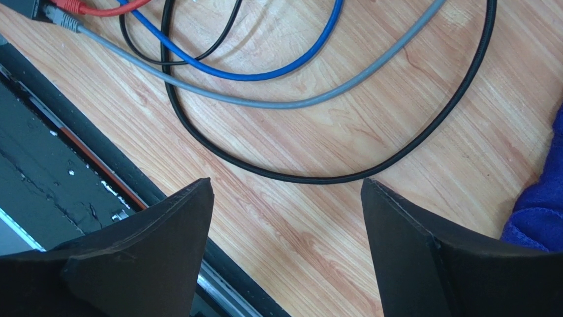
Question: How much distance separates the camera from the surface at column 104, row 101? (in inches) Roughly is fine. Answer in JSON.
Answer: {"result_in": 12}

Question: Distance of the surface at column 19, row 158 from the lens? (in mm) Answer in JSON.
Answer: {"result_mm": 337}

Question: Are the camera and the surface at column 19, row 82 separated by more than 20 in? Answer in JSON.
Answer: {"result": false}

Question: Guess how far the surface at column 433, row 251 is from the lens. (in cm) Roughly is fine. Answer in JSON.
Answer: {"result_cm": 8}

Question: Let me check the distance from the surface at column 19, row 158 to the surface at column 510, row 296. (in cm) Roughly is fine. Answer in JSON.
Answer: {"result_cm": 43}

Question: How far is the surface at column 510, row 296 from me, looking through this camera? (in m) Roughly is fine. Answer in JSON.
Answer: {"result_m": 0.05}

